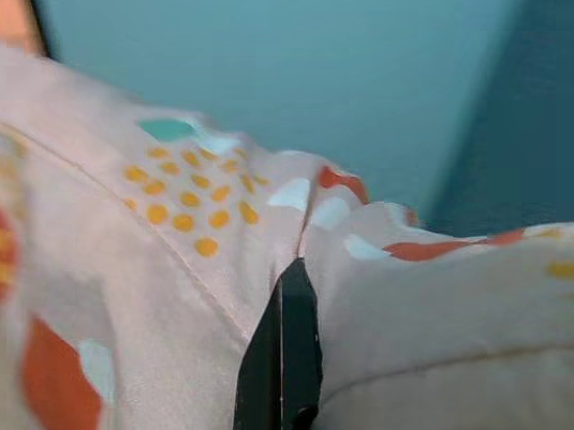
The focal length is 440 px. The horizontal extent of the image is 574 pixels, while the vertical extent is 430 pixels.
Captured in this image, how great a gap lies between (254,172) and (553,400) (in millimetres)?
99

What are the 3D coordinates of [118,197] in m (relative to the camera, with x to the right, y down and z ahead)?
(-0.051, -0.005, 0.131)

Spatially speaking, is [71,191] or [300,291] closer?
[300,291]

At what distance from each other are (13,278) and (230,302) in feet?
0.316

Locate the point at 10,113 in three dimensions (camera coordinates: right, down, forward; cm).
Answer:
(-10.5, -3.9, 16.2)

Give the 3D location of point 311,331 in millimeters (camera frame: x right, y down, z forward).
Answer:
(4, 21, 79)

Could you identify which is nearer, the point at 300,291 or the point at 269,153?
the point at 300,291

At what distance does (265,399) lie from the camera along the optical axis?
7.0 centimetres

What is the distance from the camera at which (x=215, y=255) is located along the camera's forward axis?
0.117 metres

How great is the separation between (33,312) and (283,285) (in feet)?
0.320

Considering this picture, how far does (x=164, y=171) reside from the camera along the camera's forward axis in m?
0.139

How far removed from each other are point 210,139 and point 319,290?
0.262 feet

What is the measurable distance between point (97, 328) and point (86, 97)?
9.1 centimetres

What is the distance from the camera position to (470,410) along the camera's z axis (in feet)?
0.243

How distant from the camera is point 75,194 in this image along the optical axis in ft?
0.453

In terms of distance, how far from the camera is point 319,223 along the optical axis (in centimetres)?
12.0

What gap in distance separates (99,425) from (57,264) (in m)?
0.051

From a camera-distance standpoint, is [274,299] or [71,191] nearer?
[274,299]

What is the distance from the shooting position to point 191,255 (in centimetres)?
11.7

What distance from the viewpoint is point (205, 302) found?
107mm

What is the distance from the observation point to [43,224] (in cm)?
14.3
